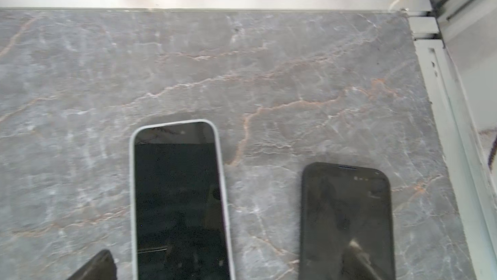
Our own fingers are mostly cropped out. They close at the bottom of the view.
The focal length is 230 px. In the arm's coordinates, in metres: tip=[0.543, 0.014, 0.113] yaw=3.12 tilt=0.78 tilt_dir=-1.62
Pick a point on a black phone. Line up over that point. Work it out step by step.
Black phone: at (346, 205)
Spot straight below the gripper: (223, 239)
Offset right in the image: about 0.102 m
Offset up in the image: about 0.023 m
Image right, in the arm's axes = (cos(yaw), sin(yaw)) = (cos(3.12), sin(3.12)) = (-1.000, 0.022)
Image up, in the arm's axes = (-sin(yaw), cos(yaw)) = (-0.022, -1.000)
Move = offset right * image right + offset up * image up = 0.102 * (-1.000, 0.022) + 0.023 * (-0.022, -1.000) = (-0.103, -0.021) m
Target = tip + move = (0.543, 0.014) + (-0.103, -0.021) = (0.440, -0.007) m
Length of the move = sqrt((-0.103)^2 + (-0.021)^2) = 0.105 m
Lined up before the move (within 0.02 m)? 0.105 >= 0.02, so no
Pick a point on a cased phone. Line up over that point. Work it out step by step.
Cased phone: at (182, 219)
Spot straight below the gripper: (223, 239)
Offset right in the image: about -0.032 m
Offset up in the image: about 0.014 m
Image right, in the arm's axes = (cos(yaw), sin(yaw)) = (cos(3.12), sin(3.12)) = (-1.000, 0.022)
Image up, in the arm's axes = (-sin(yaw), cos(yaw)) = (-0.022, -1.000)
Move = offset right * image right + offset up * image up = -0.032 * (-1.000, 0.022) + 0.014 * (-0.022, -1.000) = (0.032, -0.015) m
Target = tip + move = (0.543, 0.014) + (0.032, -0.015) = (0.575, -0.001) m
Length of the move = sqrt(0.032^2 + (-0.015)^2) = 0.035 m
Lined up before the move (within 0.02 m)? 0.035 >= 0.02, so no
